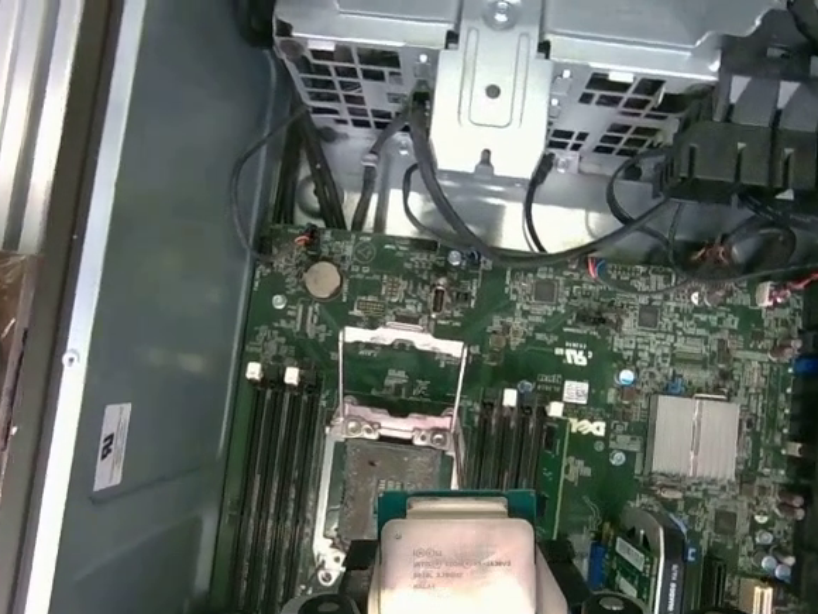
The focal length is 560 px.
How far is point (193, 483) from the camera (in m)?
0.273
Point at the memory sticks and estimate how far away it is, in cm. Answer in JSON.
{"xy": [282, 480], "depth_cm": 30.2}
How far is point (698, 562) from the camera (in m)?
0.296
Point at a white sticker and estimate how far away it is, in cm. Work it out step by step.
Position in the image: (110, 445)
Opposite edges: (106, 489), (118, 404)
Apparent size = √((118 - 106)² + (489 - 404)²) = 86 px
Physical size ≈ 3.1 cm
Depth = focal length · physical size / apparent size = 560 · 3.1 / 86 = 20.2 cm
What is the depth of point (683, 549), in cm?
23.5
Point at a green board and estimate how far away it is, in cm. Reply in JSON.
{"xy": [571, 323], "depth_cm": 30.8}
